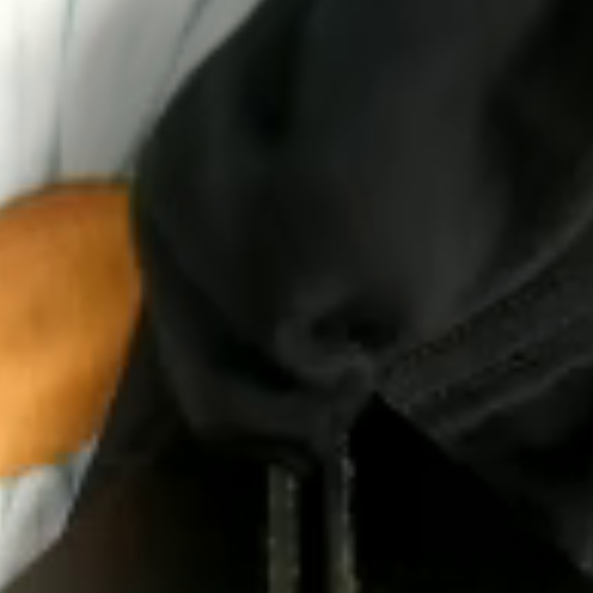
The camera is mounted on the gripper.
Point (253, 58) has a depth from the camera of 151 millimeters.
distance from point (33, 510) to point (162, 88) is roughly 53 millimeters
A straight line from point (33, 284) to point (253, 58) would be 32 millimeters long.
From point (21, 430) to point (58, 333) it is 12 millimeters.
